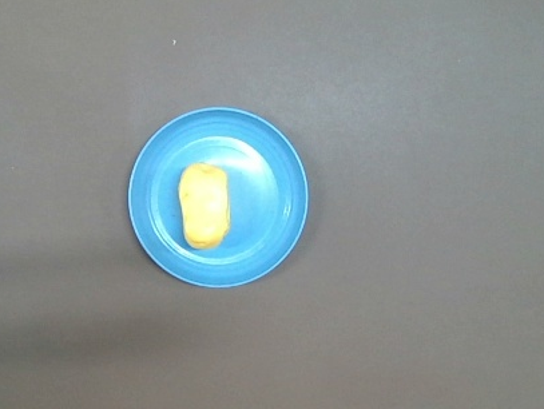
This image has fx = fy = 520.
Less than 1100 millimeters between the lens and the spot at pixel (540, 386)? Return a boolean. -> True
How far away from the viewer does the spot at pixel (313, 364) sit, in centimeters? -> 61.2 centimeters.
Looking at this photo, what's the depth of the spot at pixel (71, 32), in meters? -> 0.564 meters.
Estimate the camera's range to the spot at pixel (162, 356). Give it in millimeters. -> 593 millimeters.
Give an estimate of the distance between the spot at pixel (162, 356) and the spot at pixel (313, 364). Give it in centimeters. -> 18.0 centimeters.
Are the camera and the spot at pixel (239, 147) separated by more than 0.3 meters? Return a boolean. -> True
